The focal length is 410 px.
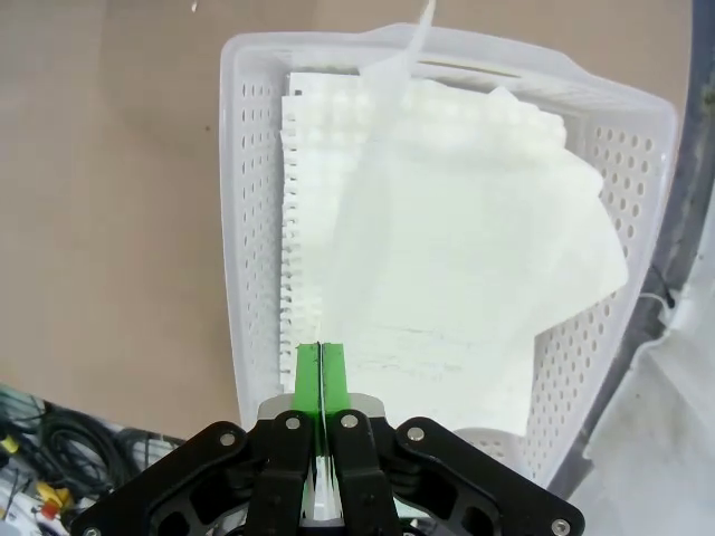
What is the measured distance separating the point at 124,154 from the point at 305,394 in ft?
0.725

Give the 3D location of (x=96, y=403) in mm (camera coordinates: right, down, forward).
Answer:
(-261, 126, 328)

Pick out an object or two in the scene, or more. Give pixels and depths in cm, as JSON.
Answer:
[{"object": "white basket", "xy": [237, 223], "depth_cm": 17.8}, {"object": "paper", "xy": [447, 247], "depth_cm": 23.9}]

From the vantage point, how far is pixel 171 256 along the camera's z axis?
26.2 cm

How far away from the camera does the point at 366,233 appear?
0.237m

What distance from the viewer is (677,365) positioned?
1.071 meters

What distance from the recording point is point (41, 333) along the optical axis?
0.303 meters

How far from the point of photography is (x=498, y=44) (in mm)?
142

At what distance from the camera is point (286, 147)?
22.1cm

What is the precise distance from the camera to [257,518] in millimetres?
71

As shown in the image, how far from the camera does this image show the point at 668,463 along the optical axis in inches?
38.93

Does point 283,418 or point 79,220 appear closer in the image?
point 283,418

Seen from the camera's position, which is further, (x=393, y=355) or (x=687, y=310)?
(x=687, y=310)

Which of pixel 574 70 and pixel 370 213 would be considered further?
pixel 370 213

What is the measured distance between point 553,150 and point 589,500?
1.794 meters

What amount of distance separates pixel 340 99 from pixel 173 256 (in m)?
0.155

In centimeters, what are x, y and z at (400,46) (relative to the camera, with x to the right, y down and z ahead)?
(1.7, -9.5, 14.9)

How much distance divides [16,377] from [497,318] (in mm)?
503
